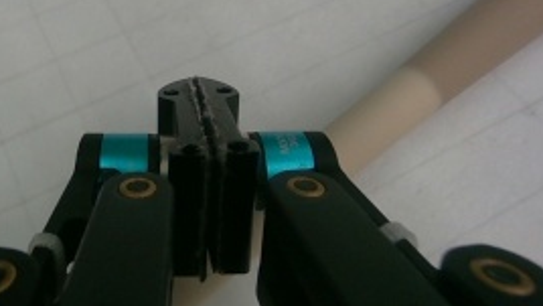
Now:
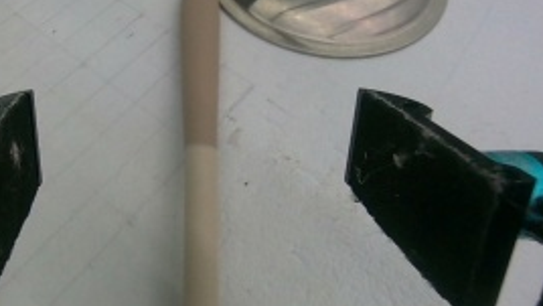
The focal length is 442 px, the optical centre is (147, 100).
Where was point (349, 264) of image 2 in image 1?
out of view
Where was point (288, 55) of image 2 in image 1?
out of view
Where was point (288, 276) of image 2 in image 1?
out of view
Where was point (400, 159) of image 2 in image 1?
on the gripper
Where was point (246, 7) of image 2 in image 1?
out of view
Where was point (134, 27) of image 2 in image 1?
out of view
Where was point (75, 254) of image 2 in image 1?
out of view
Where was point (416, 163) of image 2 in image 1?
on the gripper
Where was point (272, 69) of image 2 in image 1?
out of view
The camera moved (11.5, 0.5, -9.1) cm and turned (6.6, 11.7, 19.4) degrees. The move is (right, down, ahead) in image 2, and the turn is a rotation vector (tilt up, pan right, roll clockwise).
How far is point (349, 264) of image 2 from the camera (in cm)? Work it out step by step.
Same point in image 1: out of view, so can't triangulate
Depth ≈ 17.8 cm
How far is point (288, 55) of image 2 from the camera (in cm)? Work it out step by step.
Same point in image 1: out of view, so can't triangulate
Depth ≈ 23.9 cm
